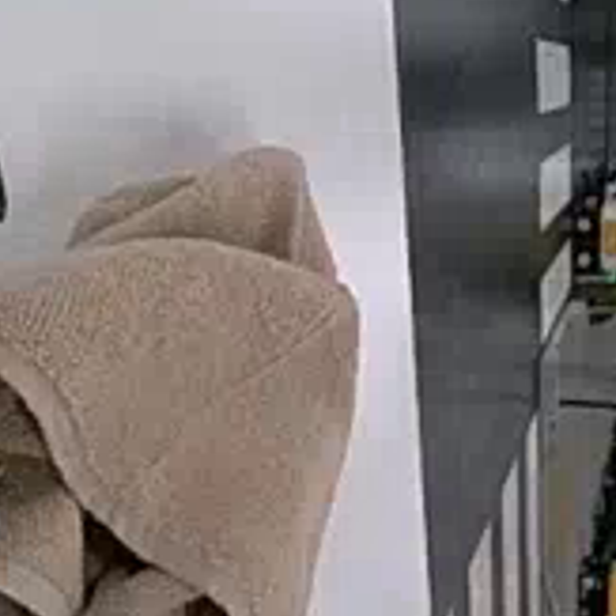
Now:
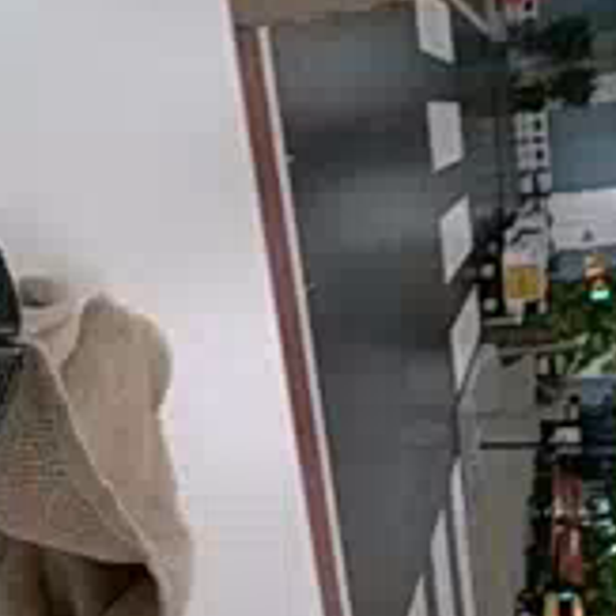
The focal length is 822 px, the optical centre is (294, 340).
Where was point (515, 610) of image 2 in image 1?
[579, 573]
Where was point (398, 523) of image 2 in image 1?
[471, 465]
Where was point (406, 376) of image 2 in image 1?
[491, 321]
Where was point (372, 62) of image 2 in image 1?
out of view
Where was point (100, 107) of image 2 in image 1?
out of view
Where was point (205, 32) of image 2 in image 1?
out of view
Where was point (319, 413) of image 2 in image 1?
hidden
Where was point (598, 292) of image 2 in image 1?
out of view
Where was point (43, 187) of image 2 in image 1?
out of view
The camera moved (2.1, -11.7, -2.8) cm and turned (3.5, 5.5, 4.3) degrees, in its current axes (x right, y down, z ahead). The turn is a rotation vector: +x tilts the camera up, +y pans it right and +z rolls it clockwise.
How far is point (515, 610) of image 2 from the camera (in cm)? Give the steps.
Same point in image 1: (579, 573)
Lens distortion: small
Corrected for the turn = (579, 573) rotated by (-3.5, -5.5, -4.3) degrees = (516, 601)
Shift in y = 601 - 610 = -9 px, too small to triangulate
Depth ≈ 947.9 cm
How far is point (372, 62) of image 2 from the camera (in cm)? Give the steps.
Same point in image 1: out of view, so can't triangulate
Depth ≈ 476.7 cm
